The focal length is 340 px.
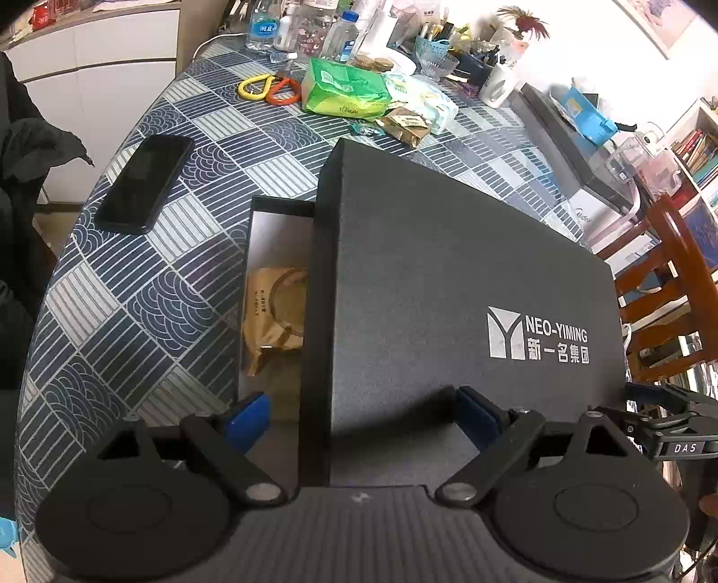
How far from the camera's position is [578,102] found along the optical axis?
2.564 feet

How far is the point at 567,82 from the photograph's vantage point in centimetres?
86.1

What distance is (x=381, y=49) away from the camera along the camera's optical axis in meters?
0.633

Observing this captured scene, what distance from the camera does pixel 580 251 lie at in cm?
24.2

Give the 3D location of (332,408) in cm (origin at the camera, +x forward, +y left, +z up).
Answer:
(13.0, 1.1, -3.7)

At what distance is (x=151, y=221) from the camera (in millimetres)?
291

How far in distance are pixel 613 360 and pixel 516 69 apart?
116.0cm

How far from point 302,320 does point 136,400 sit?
0.163m

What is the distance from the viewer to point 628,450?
0.063m

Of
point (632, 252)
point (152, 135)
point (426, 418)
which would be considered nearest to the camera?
point (426, 418)

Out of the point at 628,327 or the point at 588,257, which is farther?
the point at 628,327

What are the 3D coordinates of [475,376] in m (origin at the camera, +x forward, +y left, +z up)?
(0.158, -0.057, -0.031)

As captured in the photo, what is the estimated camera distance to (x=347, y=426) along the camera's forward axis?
13.0cm

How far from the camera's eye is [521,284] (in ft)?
0.628

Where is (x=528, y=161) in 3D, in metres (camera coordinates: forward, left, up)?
(0.657, -0.395, 0.361)

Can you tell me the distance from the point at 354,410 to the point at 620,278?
912 millimetres

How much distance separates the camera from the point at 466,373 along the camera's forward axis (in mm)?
156

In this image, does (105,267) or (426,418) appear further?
(105,267)

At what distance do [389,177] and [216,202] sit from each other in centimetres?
25.3

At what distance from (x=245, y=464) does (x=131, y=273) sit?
291 mm

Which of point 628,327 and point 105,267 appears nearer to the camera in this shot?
point 105,267

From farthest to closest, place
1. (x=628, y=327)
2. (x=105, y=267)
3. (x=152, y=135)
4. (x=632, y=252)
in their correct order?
(x=632, y=252)
(x=628, y=327)
(x=152, y=135)
(x=105, y=267)

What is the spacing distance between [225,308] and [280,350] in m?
0.105
